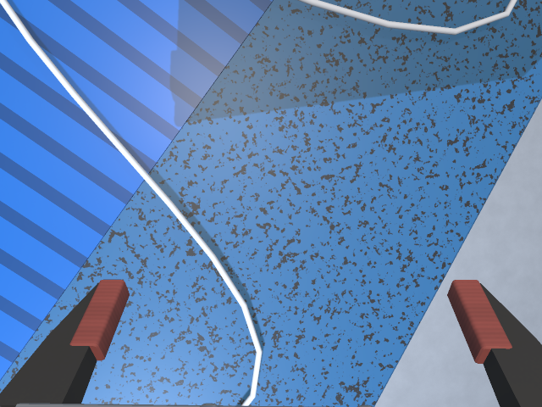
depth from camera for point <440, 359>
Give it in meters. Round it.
1.21 m

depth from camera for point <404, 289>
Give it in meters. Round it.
0.22 m

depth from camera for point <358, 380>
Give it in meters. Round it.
0.22 m

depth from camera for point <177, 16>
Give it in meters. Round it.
0.19 m

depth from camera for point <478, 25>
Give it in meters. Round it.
0.20 m

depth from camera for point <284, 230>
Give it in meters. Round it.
0.21 m

